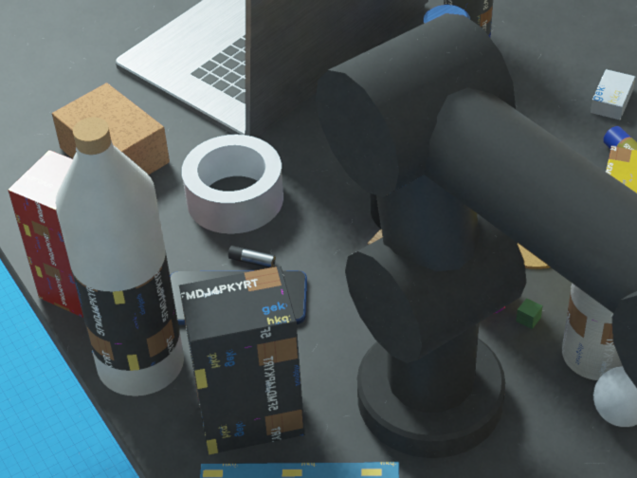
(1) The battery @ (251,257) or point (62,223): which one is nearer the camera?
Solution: That would be point (62,223).
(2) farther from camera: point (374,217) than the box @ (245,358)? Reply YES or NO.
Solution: YES.
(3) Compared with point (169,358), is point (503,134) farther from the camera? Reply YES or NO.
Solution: NO.
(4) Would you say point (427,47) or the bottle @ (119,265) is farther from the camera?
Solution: The bottle @ (119,265), I'd say.
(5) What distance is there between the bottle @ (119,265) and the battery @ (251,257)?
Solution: Close to 0.264 m.
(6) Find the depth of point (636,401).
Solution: It's roughly 1.214 m from the lens.
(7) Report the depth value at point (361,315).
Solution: That's 1.178 m.
